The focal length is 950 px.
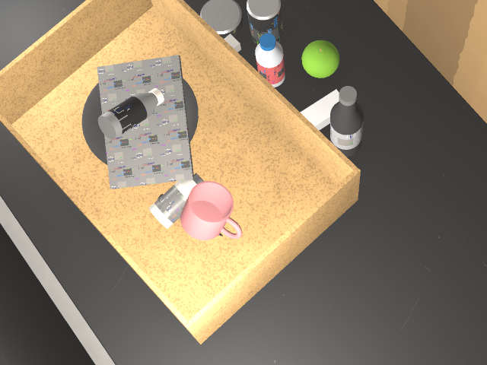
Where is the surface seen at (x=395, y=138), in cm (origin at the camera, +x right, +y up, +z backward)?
(29.3, 8.4, -182.6)

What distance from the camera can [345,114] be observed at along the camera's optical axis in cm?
165.9

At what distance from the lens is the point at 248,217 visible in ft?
5.898

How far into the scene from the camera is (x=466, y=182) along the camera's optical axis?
178.6 cm

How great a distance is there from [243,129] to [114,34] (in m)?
0.339

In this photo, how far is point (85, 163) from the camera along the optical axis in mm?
1861

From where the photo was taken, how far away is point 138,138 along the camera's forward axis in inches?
69.93

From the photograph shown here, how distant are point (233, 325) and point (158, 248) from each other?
0.676 feet

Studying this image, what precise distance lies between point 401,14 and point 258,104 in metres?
0.402

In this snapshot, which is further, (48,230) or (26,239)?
(26,239)

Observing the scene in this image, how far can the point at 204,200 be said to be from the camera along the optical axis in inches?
69.54

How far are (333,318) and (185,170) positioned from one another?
0.385m

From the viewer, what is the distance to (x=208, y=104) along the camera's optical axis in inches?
73.98

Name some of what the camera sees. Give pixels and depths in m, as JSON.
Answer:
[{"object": "can", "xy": [223, 17], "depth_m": 1.902}, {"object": "mug", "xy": [208, 208], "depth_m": 1.762}]

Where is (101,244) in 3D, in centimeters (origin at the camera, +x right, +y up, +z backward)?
(-27.1, -11.8, -180.8)

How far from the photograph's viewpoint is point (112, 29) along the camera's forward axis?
191.4 centimetres

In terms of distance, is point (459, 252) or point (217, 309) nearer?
point (217, 309)

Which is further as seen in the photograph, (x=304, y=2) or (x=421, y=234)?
(x=304, y=2)
